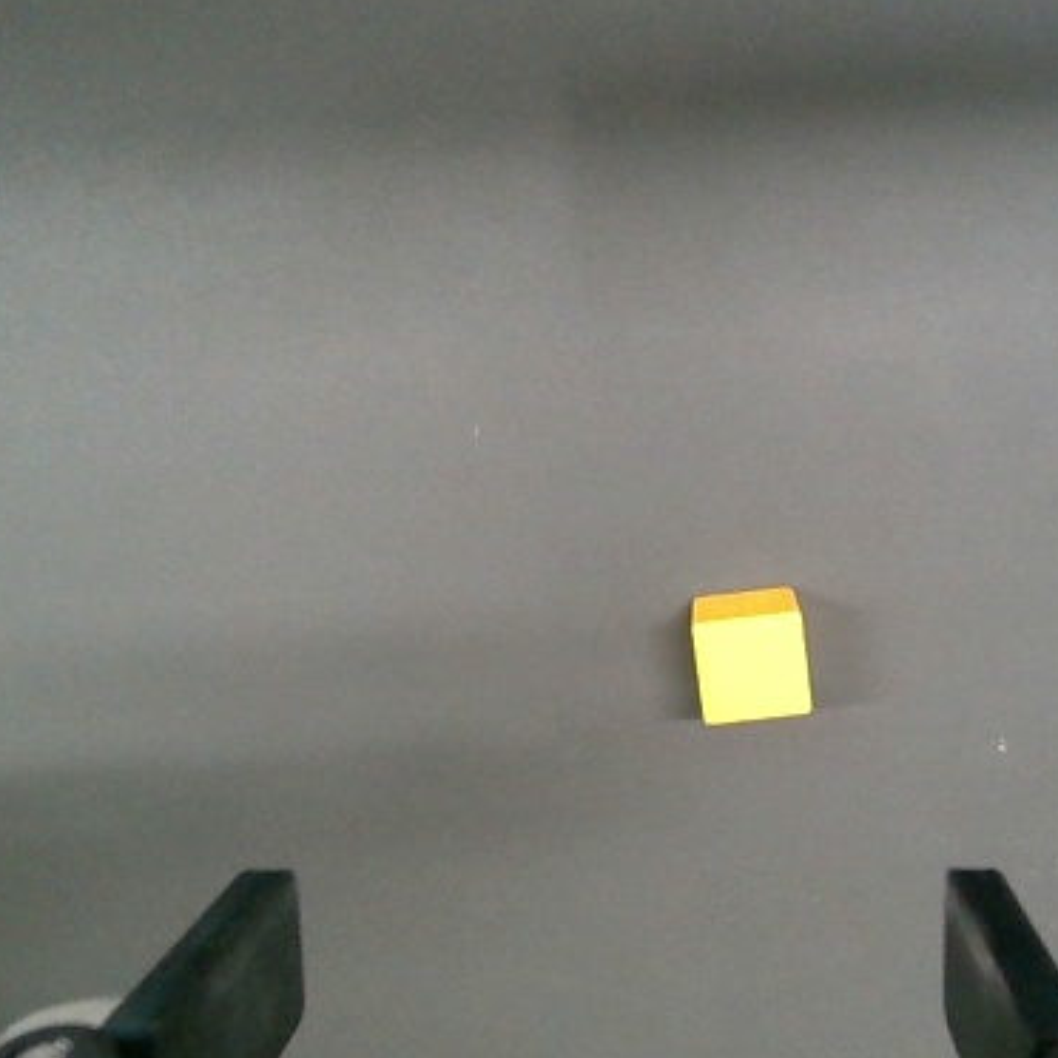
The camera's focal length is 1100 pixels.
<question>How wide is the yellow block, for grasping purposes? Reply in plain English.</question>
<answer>Side to side, the width of the yellow block is about 5.1 centimeters.</answer>
